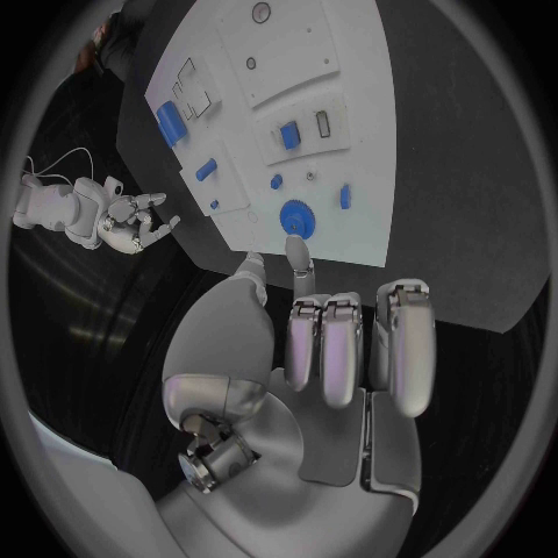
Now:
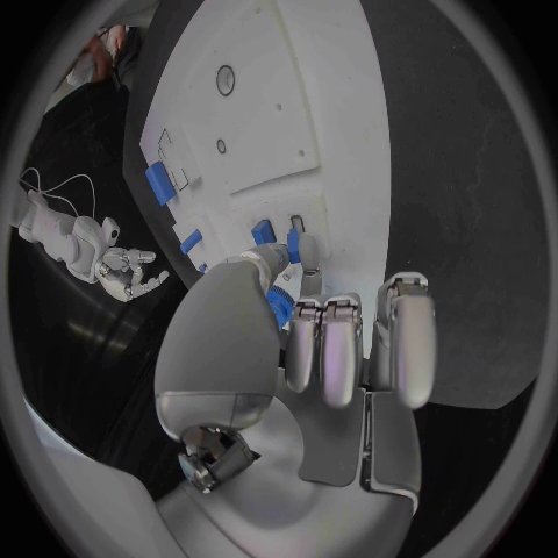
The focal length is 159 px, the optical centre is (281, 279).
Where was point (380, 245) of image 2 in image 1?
[391, 133]
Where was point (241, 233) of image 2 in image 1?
[263, 146]
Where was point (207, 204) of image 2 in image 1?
[225, 128]
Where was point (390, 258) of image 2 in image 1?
[399, 146]
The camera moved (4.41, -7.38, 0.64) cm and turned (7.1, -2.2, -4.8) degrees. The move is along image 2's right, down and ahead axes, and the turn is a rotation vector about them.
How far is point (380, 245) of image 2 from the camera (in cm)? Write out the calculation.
In image 1: (391, 133)
Lens distortion: too large to triangulate
Estimated depth ≈ 11.5 cm
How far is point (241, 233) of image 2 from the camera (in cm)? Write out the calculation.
In image 1: (263, 146)
Lens distortion: too large to triangulate
Estimated depth ≈ 18.9 cm
